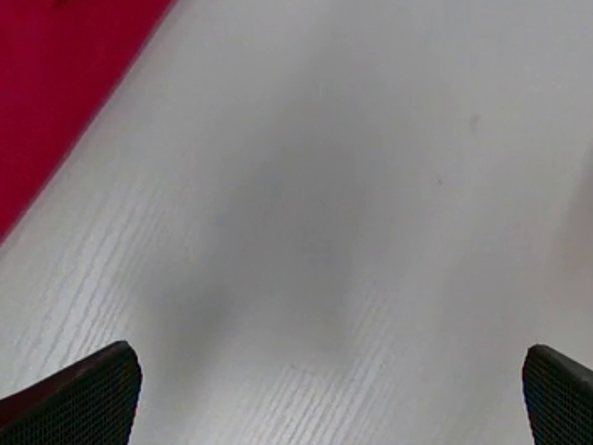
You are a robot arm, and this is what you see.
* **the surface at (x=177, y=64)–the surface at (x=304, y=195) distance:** 7cm
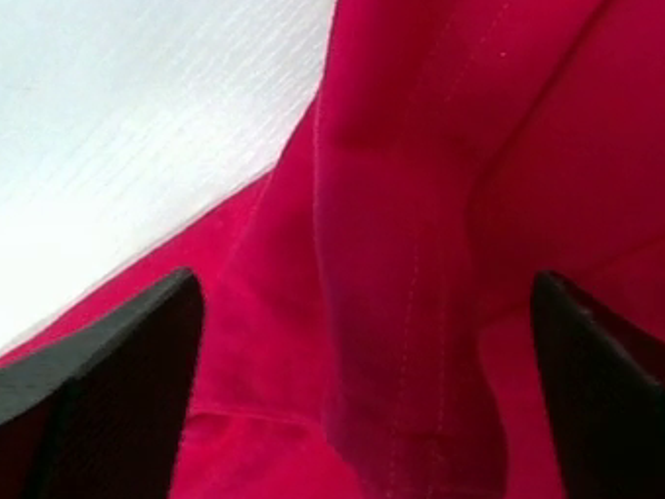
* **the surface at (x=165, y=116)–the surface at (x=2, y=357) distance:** 10cm
